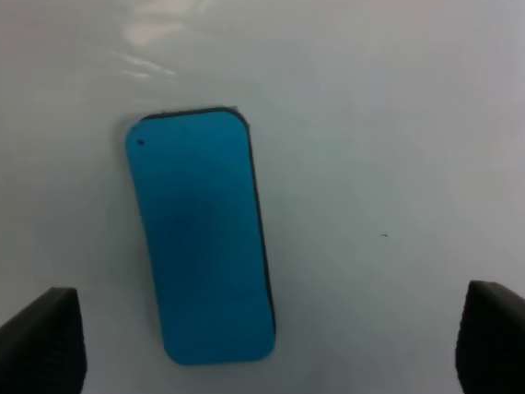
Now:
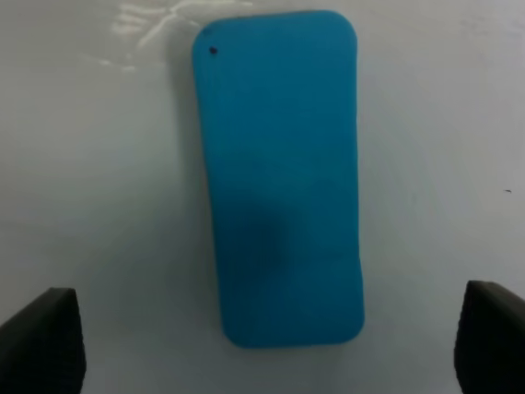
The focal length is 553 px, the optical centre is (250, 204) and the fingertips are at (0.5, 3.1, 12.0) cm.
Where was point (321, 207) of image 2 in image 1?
[235, 256]
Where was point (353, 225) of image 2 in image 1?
[259, 269]
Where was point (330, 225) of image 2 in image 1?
[241, 270]
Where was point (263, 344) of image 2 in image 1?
[196, 361]
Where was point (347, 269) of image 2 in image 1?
[257, 304]
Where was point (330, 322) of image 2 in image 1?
[246, 345]
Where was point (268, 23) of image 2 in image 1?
[181, 121]
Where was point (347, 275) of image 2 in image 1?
[257, 308]
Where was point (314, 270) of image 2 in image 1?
[232, 305]
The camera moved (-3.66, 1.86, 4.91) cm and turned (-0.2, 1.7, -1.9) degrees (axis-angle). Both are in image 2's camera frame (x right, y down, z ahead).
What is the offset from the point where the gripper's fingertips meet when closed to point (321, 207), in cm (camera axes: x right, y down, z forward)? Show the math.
Same point in image 1: (235, 256)
Lens distortion: small
Corrected for the turn = (235, 256) rotated by (0.2, -1.7, 1.9) degrees = (217, 253)
Shift in x = 217 − 321 = -104 px
Pixels from centre = 217 − 250 = -33 px
Depth = (focal length × move right − pixels from centre × move ahead) ÷ shift = (553 × (-3.66) − (-33) × 4.91) ÷ (-104) = (-2023.98 − (-162.03)) ÷ (-104) = -1861.95 ÷ (-104) = 17.9 cm
Right of the camera = (x − centre x) × depth ÷ focal length = (321 − 250) × 17.9 ÷ 553 = 2.3 cm
Down from the camera = (y − centre y) × depth ÷ focal length = (207 − 204) × 17.9 ÷ 553 = 0.1 cm
Offset = (right, down, depth) − fingertips = (2.3, 0.1, 17.9) − (0.5, 3.1, 12.0) = (1.8, -3.0, 5.9) cm
Between the fingers? no
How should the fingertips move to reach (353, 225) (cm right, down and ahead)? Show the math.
Same point in image 1: (259, 269)
Lens distortion: small
Corrected for the turn = (259, 269) rotated by (0.2, -1.7, 1.9) degrees = (240, 267)
Shift in x = 240 − 353 = -113 px
Pixels from centre = 240 − 250 = -10 px
Depth = (focal length × move right − pixels from centre × move ahead) ÷ shift = (553 × (-3.66) − (-10) × 4.91) ÷ (-113) = (-2023.98 − (-49.1)) ÷ (-113) = -1974.88 ÷ (-113) = 17.5 cm
Right of the camera = (x − centre x) × depth ÷ focal length = (353 − 250) × 17.5 ÷ 553 = 3.3 cm
Down from the camera = (y − centre y) × depth ÷ focal length = (225 − 204) × 17.5 ÷ 553 = 0.7 cm
Offset = (right, down, depth) − fingertips = (3.3, 0.7, 17.5) − (0.5, 3.1, 12.0) = (2.8, -2.4, 5.5) cm
Between the fingers? no
